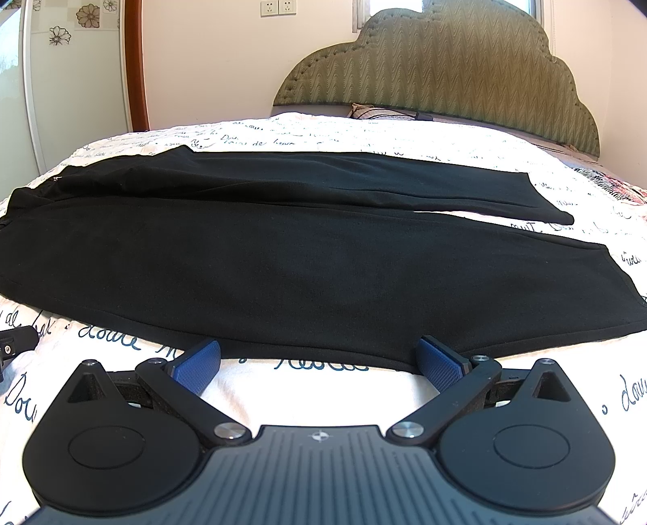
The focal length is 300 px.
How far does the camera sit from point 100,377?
0.218 ft

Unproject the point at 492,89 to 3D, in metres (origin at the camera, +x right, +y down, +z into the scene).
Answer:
(0.764, -0.789, 1.040)

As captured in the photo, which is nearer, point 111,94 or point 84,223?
point 84,223

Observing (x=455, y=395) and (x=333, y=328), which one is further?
(x=333, y=328)

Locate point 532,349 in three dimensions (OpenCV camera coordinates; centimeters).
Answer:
(11.0, 4.5, 12.6)

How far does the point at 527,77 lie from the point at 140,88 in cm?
178.6

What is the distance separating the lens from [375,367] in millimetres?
124

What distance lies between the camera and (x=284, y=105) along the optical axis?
1069 millimetres

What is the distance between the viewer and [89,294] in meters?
0.144

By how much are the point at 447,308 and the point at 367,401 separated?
6.8 cm

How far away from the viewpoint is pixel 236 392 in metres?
0.112

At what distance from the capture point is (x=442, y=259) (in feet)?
0.571

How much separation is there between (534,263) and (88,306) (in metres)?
0.291

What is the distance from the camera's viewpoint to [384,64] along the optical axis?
98.4 centimetres

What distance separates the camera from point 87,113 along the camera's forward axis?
0.779 metres

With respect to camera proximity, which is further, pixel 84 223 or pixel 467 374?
pixel 84 223

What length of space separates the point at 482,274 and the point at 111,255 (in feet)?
0.788

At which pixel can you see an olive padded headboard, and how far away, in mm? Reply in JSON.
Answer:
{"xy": [437, 72], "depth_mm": 1003}

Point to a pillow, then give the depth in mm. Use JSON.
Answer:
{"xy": [372, 112], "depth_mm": 1010}
